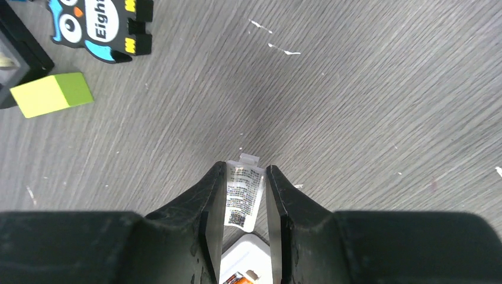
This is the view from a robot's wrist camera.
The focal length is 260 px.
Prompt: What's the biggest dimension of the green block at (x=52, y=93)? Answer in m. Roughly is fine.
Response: 0.05

